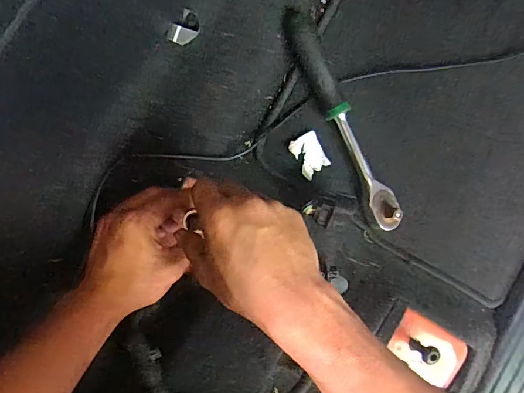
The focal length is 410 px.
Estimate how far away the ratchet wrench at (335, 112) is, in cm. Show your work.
Edge pixels: (286, 8), (392, 230)
Physical size parallel to the image plane: about 28.2 cm
Size in the image = sqrt((392 - 286)^2 + (230 - 8)^2) = 246 px
Distance from the camera = focal length * physical size / size in the image = 410 * 28.2 / 246 = 47.0 cm
